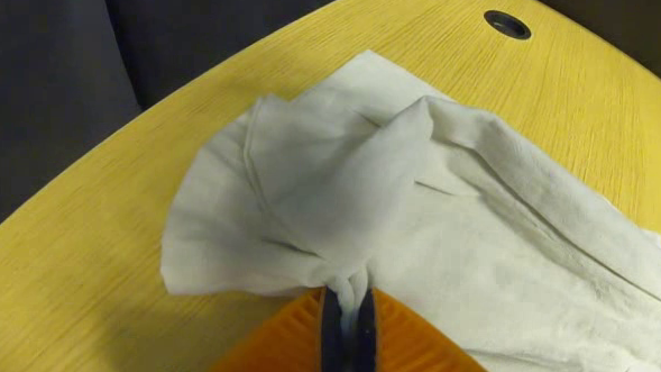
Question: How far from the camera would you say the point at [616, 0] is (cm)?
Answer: 27 centimetres.

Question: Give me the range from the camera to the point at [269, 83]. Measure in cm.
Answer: 21 centimetres.

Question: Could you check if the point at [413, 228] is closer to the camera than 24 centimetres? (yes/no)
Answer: Yes.

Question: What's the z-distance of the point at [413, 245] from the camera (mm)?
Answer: 159 millimetres.

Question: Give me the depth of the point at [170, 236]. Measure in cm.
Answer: 15 centimetres.

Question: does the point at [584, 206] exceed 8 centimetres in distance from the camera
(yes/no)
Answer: Yes.

